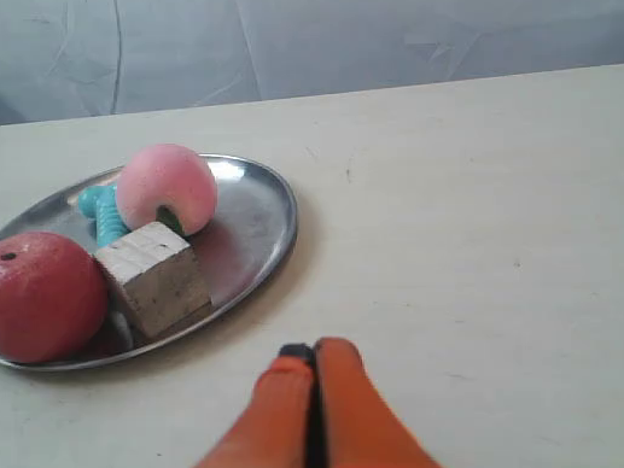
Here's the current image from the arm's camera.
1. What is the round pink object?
A peach, likely a toy one
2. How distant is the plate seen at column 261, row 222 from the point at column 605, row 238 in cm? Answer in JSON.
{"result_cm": 25.6}
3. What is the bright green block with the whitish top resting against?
The block isn't bright green; its sides are a greyish beige.
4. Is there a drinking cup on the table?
No, no cup is visible
